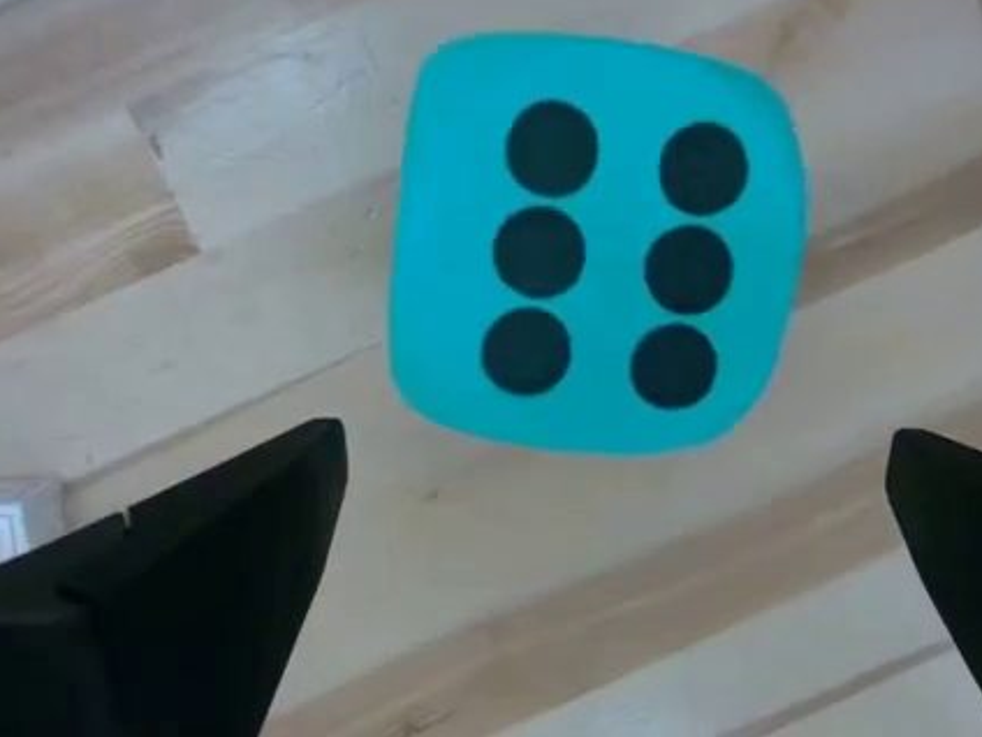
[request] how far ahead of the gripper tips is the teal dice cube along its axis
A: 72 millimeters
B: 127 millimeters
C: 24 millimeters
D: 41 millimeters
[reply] D
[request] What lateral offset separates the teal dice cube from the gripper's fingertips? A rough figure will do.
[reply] left: 2 millimeters
